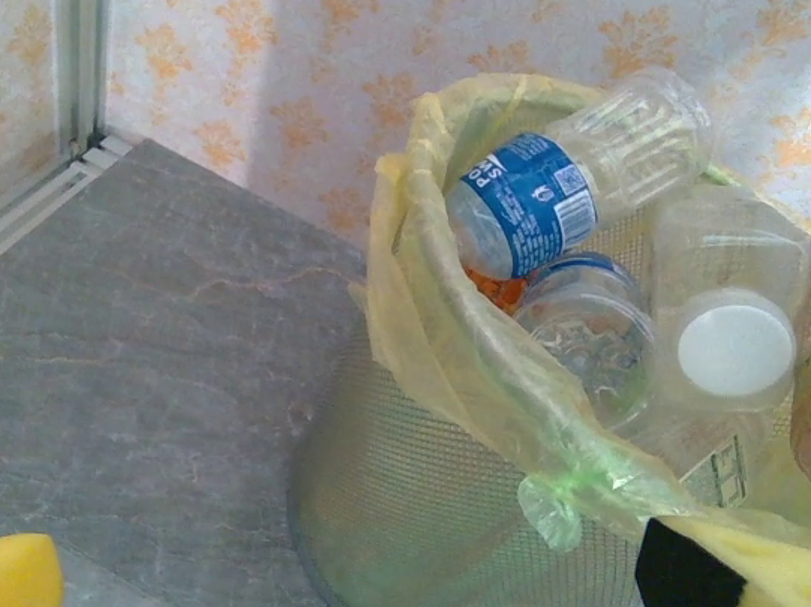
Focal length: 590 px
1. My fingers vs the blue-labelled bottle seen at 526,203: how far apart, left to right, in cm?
Right by 8.2 centimetres.
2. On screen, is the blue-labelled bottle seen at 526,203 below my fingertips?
No.
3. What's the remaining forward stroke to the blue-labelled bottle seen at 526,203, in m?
Roughly 0.201 metres.
